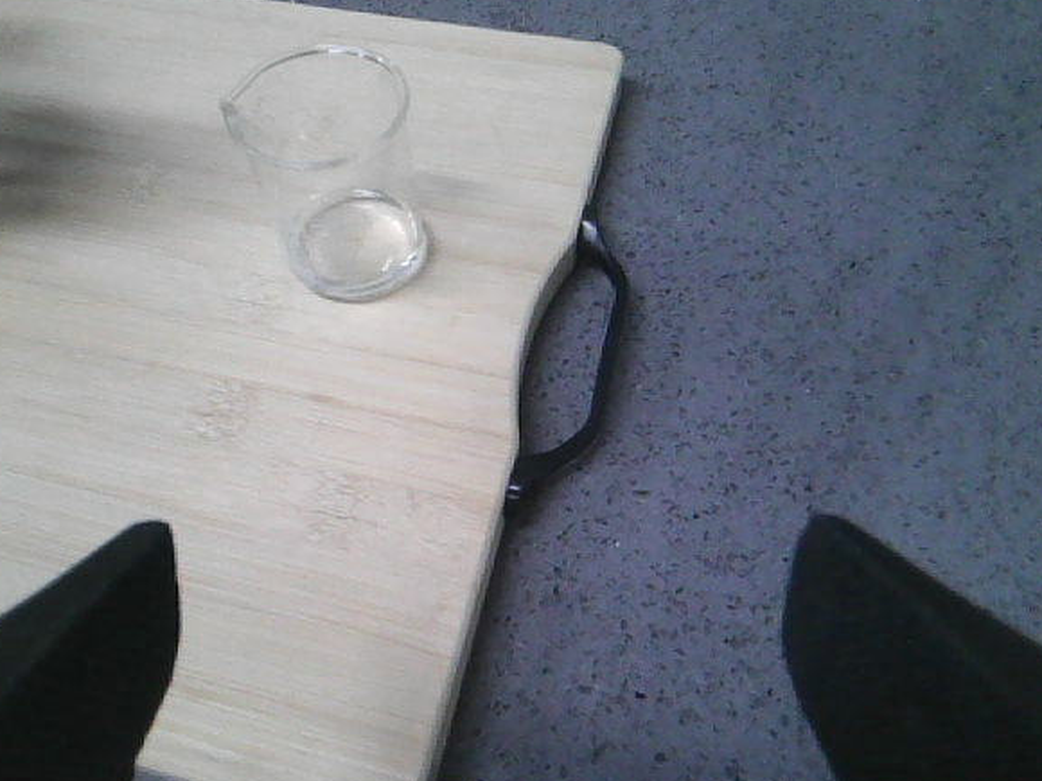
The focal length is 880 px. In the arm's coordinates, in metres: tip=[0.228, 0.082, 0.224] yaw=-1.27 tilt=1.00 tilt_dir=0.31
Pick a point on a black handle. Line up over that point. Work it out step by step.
Black handle: pixel (611, 342)
Where the gripper would land: (516, 765)
Offset right in the image: about 0.034 m
Offset up in the image: about 0.114 m
Image right, in the arm's axes = (cos(yaw), sin(yaw)) = (cos(-1.27), sin(-1.27)) = (0.296, -0.955)
Image up, in the arm's axes = (-sin(yaw), cos(yaw)) = (0.955, 0.296)
Move = offset right * image right + offset up * image up = 0.034 * (0.296, -0.955) + 0.114 * (0.955, 0.296) = (0.119, 0.001) m
New position = tip + move = (0.228, 0.082) + (0.119, 0.001) = (0.347, 0.083) m
Distance to move = sqrt(0.119^2 + 0.001^2) = 0.119 m
Lined up already (within 0.02 m)? 0.119 >= 0.02, so no
